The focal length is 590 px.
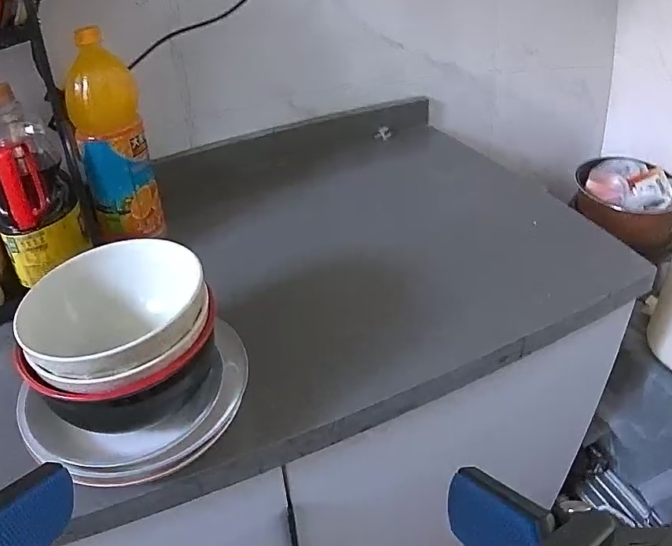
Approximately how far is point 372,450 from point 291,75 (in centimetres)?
59.2

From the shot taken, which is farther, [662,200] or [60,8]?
[662,200]

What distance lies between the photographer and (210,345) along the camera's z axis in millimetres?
439

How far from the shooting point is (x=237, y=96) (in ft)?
2.801

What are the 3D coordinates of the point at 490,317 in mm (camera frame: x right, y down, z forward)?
(162, 44, 596)

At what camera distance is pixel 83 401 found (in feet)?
1.226

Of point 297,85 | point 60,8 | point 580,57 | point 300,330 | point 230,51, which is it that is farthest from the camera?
point 580,57

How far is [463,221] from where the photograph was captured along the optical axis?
29.57 inches

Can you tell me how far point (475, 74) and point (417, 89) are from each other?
137mm

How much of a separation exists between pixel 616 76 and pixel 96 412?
4.336ft

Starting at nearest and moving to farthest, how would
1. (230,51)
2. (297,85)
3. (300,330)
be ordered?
(300,330)
(230,51)
(297,85)

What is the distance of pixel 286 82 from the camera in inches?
34.68

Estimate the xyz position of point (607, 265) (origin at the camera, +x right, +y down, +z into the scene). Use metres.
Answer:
(0.337, -0.016, 0.669)

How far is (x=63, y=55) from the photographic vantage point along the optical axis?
685 mm

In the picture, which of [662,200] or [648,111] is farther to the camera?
[648,111]

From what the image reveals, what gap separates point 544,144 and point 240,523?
3.469ft

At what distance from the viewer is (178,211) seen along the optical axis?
80.0 centimetres

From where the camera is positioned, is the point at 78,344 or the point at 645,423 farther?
the point at 645,423

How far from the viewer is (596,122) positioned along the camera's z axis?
1.296 meters

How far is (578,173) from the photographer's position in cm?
115.0

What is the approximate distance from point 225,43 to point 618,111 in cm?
96.2

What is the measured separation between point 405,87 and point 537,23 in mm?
346

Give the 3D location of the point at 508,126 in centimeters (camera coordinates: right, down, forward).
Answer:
(36.5, -30.8, 116.0)
